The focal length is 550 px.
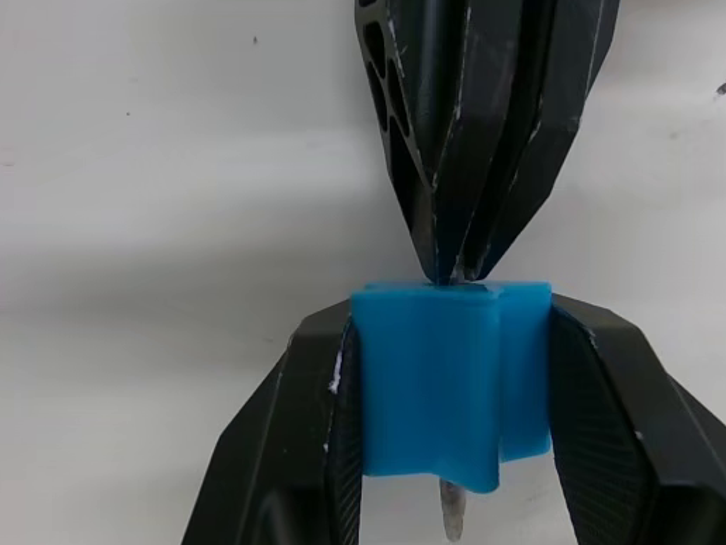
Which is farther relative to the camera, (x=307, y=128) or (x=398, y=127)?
(x=307, y=128)

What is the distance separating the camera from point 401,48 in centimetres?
7.0

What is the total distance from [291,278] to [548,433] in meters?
0.053

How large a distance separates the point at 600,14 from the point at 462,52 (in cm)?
2.0

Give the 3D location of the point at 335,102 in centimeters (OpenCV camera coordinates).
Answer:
(-0.5, -3.3, 10.8)

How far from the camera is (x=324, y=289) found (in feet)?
0.349

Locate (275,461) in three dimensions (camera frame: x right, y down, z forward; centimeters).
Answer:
(-1.0, 2.1, 6.1)

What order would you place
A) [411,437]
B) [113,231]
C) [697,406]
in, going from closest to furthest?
1. [697,406]
2. [411,437]
3. [113,231]

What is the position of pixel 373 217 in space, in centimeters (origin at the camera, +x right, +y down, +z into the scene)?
(0.2, -1.1, 10.8)

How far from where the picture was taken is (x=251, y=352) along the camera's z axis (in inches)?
4.13

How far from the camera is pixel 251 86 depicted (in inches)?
4.20

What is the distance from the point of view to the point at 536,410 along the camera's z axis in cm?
8.5

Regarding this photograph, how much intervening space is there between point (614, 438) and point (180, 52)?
0.323 feet

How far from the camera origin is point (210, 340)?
104 mm

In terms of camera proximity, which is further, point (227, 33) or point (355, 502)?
point (227, 33)

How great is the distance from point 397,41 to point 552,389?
5.5 cm

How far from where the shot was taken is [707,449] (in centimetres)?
5.8

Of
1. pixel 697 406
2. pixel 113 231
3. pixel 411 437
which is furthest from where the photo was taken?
pixel 113 231

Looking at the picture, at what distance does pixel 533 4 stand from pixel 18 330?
0.101 meters

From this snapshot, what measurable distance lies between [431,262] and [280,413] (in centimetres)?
3.4

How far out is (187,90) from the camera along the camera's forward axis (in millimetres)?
106

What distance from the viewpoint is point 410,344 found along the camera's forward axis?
3.22 inches
